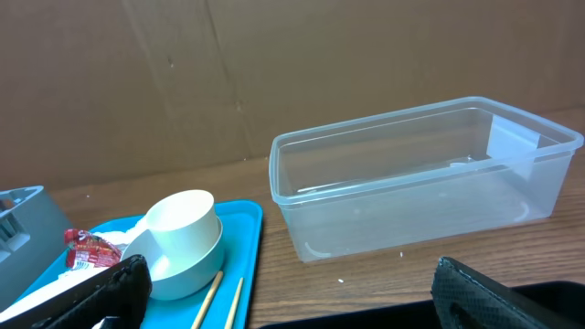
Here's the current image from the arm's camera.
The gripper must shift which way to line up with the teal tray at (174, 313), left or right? left
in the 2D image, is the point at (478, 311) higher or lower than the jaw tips lower
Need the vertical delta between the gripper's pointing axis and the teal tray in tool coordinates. down: 0.205 m
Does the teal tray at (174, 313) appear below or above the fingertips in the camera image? below
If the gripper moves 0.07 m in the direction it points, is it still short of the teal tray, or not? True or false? true
